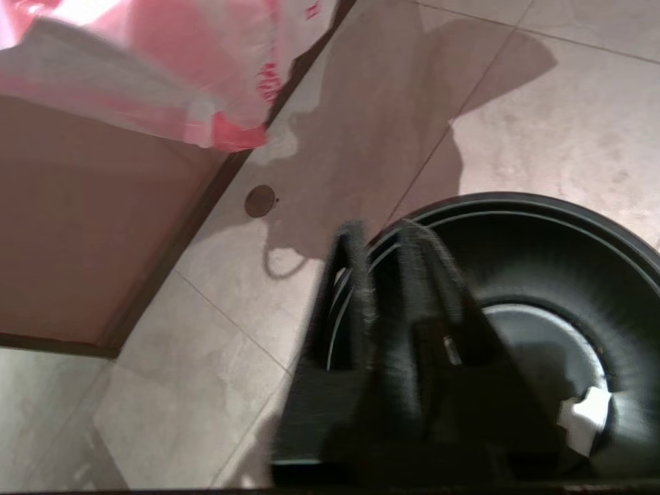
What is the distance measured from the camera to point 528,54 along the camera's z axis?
0.646m

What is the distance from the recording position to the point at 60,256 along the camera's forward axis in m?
0.639

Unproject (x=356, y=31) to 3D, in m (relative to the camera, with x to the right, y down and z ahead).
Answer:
(0.048, -0.386, 0.788)

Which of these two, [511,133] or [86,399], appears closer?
[511,133]

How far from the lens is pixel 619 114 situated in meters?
0.565

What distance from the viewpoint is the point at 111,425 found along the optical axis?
74.6cm

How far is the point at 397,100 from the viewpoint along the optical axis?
70.8 centimetres

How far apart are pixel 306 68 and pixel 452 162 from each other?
0.337 metres

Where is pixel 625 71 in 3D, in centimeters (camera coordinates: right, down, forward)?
(40.0, -23.8, 57.7)

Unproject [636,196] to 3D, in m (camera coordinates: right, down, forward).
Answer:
(0.378, -0.063, 0.524)

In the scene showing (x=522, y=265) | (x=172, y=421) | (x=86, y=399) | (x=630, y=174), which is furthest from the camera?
(x=86, y=399)

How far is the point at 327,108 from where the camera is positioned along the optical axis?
2.470 feet

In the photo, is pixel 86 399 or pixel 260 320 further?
pixel 86 399

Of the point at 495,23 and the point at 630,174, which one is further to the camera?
the point at 495,23

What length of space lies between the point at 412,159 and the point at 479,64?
0.183 m

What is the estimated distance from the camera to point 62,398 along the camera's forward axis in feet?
2.663

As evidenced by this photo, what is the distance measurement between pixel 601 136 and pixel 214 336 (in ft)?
2.068

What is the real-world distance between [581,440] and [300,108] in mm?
636

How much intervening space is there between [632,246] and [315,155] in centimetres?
53.2

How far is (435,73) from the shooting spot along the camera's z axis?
69.8cm

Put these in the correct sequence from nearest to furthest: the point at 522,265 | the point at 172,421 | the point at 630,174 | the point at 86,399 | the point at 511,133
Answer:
the point at 522,265, the point at 630,174, the point at 511,133, the point at 172,421, the point at 86,399

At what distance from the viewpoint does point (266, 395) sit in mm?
641

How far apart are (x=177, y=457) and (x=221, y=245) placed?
0.335 m
